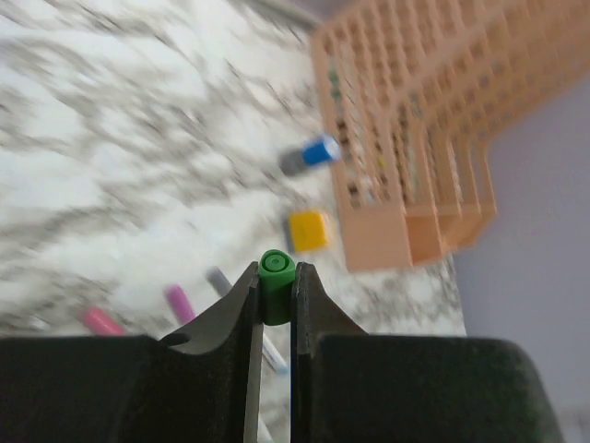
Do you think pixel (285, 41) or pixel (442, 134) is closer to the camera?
Comparing pixel (285, 41) with pixel (442, 134), the nearer to the camera is pixel (285, 41).

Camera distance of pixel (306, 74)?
The z-distance from the camera to pixel (306, 74) is 46 cm.

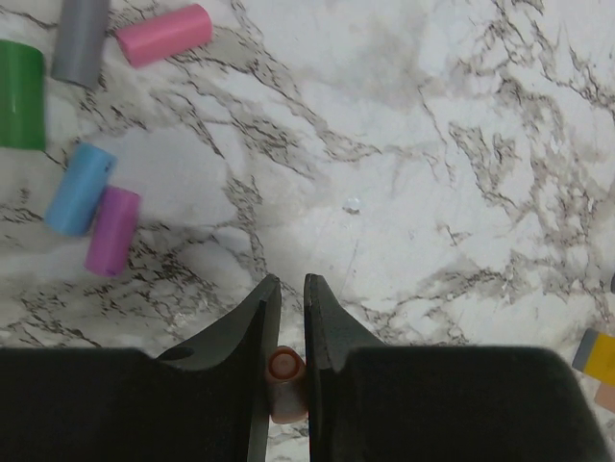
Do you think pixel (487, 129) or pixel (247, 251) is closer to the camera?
Comparing pixel (487, 129) with pixel (247, 251), the nearer to the camera is pixel (247, 251).

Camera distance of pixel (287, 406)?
The z-distance from the camera to pixel (287, 406) is 11 cm.

